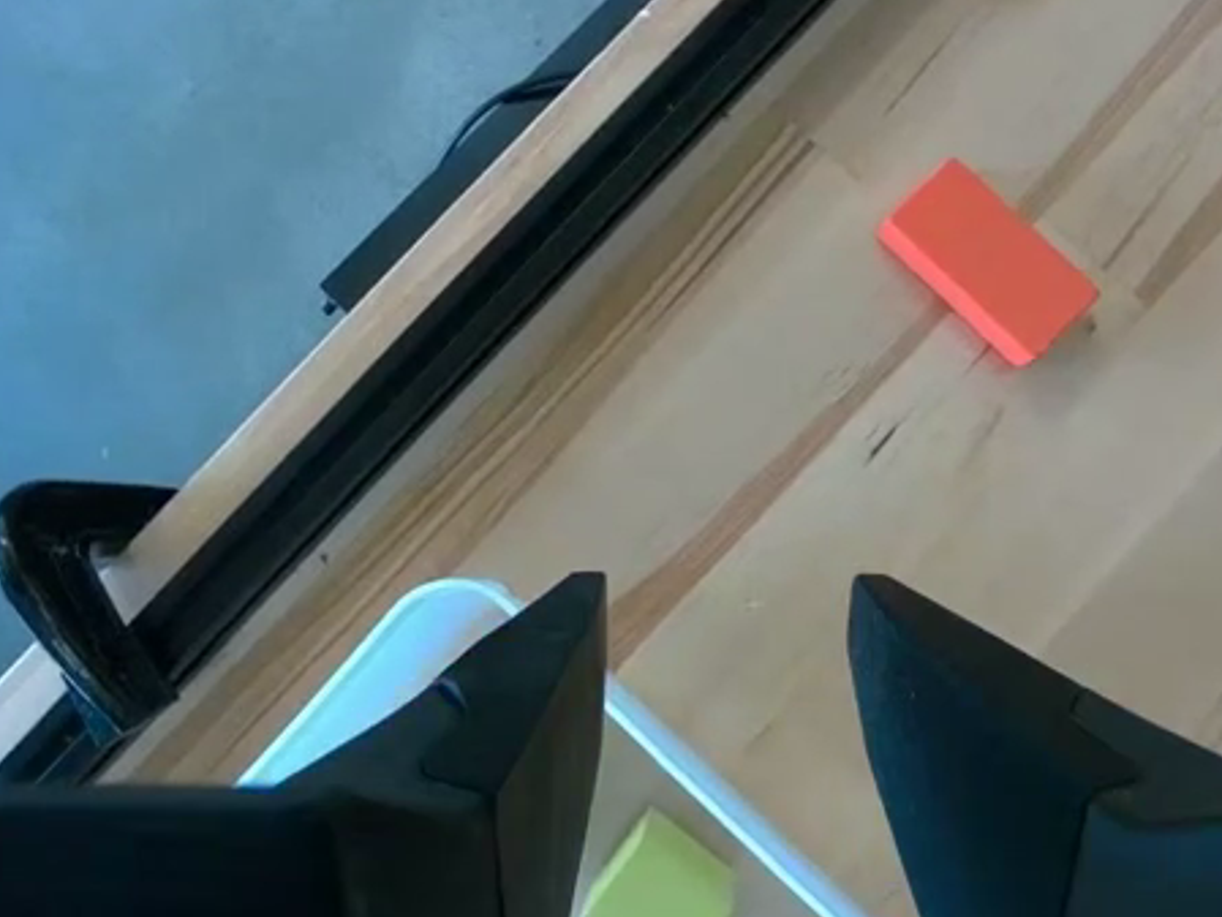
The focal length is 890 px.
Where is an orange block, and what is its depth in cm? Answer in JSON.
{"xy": [956, 235], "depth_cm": 26.2}
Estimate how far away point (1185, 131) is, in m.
0.276
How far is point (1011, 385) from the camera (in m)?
0.272
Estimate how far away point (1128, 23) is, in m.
0.281
